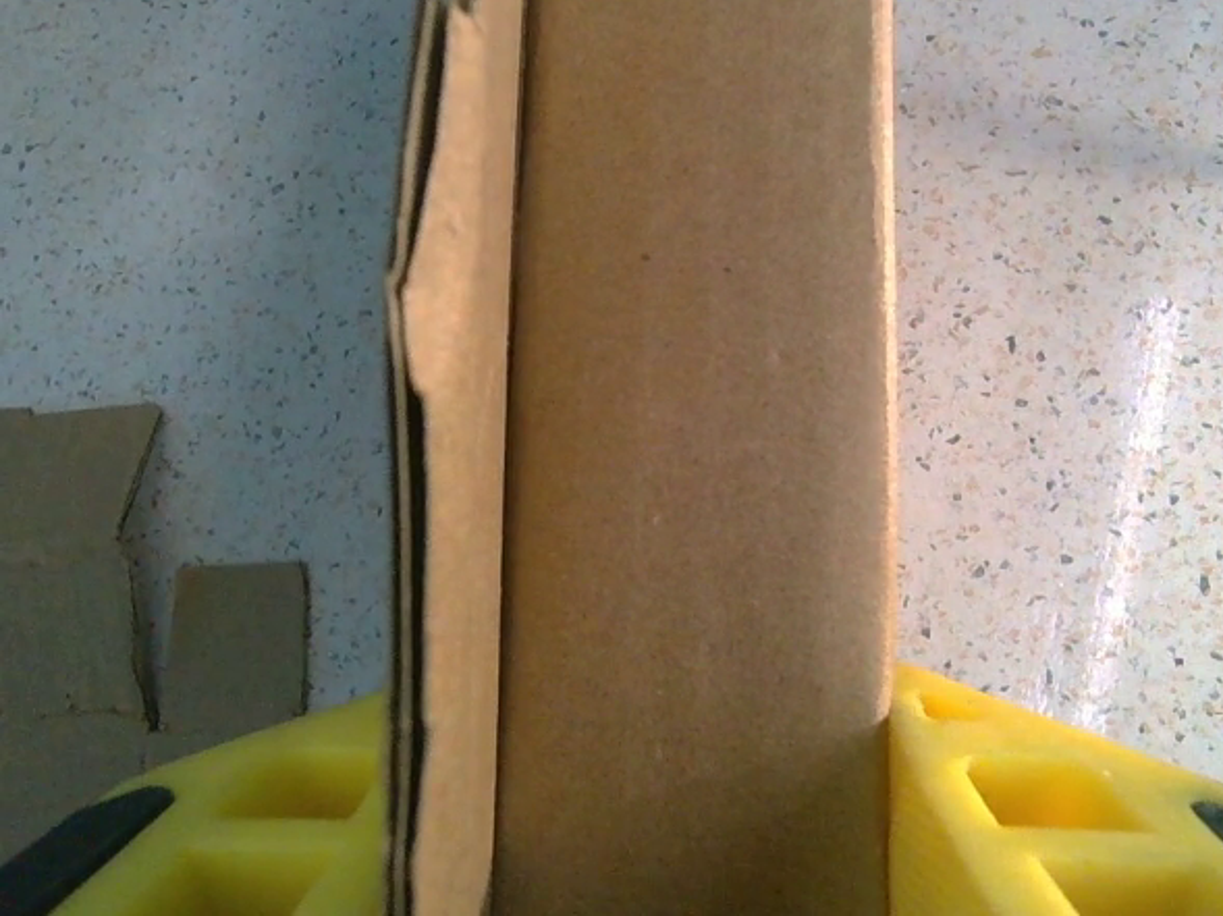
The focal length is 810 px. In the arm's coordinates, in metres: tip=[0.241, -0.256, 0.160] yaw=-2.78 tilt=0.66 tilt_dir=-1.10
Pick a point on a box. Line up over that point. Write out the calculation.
Box: at (686, 439)
Where the gripper would land: (675, 713)
Offset right in the picture ~ 0.002 m
Offset up in the picture ~ 0.029 m
Picture right, in the arm's axes = (cos(yaw), sin(yaw)) = (cos(-2.78), sin(-2.78)) = (-0.935, -0.354)
Picture up, in the arm's axes = (-sin(yaw), cos(yaw)) = (0.354, -0.935)
Move = offset right * picture right + offset up * picture up = 0.002 * (-0.935, -0.354) + 0.029 * (0.354, -0.935) = (0.008, -0.028) m
Target = tip + move = (0.241, -0.256) + (0.008, -0.028) = (0.249, -0.284) m
Length of the move = sqrt(0.008**2 + (-0.028)**2) = 0.029 m
Lined up before the move (within 0.02 m)? 0.029 >= 0.02, so no
